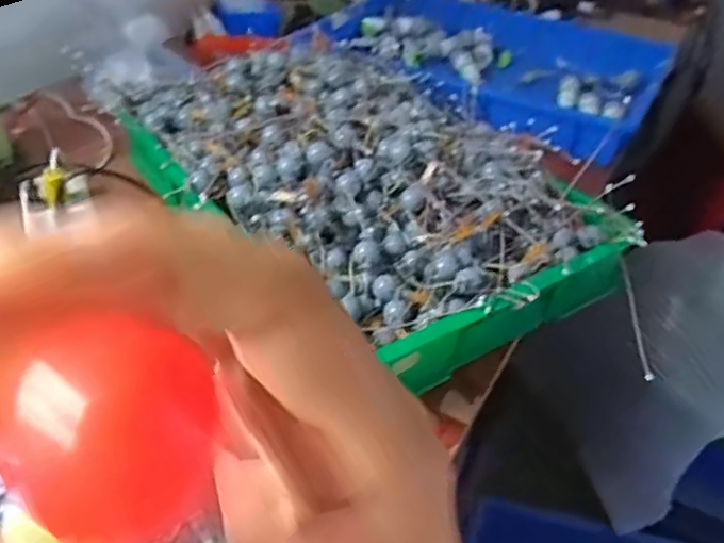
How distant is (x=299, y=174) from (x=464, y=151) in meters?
0.20

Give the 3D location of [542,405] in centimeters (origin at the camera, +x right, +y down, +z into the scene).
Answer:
(38.1, 28.2, 138.8)

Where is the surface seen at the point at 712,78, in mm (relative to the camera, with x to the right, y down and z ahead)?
(1276, -703, 2403)

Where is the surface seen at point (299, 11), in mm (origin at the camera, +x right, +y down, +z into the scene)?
(-141, -587, 1475)

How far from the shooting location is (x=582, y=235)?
712 millimetres

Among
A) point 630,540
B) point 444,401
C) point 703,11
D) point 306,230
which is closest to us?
point 444,401

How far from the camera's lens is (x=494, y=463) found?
1497 millimetres

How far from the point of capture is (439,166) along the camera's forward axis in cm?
73.4

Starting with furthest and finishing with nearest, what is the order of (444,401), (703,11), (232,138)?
(703,11) → (232,138) → (444,401)

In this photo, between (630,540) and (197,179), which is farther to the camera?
(630,540)

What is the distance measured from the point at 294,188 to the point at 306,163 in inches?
1.58

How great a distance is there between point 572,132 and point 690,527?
0.68 metres

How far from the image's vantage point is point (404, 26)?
146.0cm

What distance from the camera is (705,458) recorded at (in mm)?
1046

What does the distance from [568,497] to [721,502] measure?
390 mm

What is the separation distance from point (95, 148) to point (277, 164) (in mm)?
439

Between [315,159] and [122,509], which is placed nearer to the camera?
[122,509]

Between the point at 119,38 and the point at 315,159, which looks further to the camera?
the point at 119,38

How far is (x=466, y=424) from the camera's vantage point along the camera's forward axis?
59.2 cm

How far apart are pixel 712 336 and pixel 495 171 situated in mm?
711

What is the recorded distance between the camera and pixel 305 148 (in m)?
0.72

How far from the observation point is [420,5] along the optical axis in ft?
5.12

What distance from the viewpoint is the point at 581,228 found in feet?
2.37
